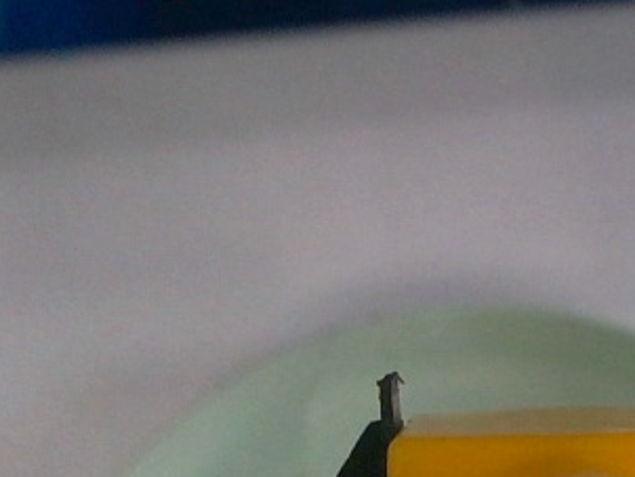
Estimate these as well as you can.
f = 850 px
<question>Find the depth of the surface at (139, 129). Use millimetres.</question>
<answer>Its depth is about 231 mm.</answer>
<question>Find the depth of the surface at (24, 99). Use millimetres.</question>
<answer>Its depth is about 239 mm.</answer>
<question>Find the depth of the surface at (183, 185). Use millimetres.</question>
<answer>Its depth is about 222 mm.</answer>
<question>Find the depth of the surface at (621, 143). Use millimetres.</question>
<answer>Its depth is about 219 mm.</answer>
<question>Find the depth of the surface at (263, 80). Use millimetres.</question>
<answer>Its depth is about 235 mm.</answer>
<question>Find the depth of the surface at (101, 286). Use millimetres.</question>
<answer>Its depth is about 211 mm.</answer>
